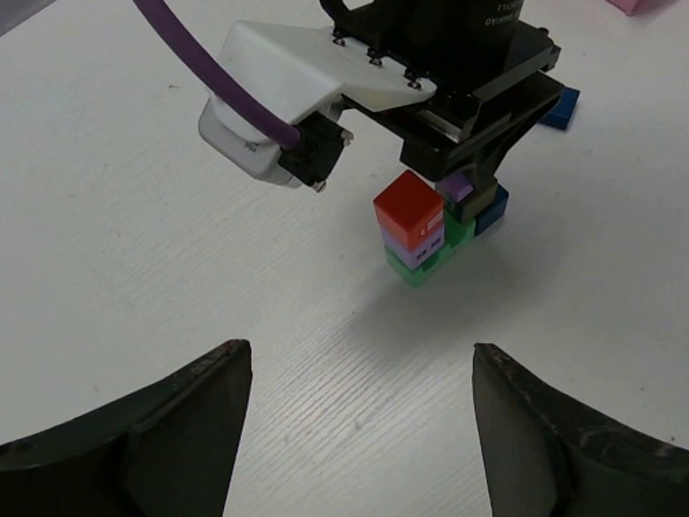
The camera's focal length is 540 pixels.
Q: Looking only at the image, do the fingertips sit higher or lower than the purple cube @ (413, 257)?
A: Lower
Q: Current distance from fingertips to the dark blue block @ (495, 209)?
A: 249 mm
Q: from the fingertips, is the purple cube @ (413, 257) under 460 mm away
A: Yes
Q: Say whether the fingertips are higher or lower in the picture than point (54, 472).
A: Higher
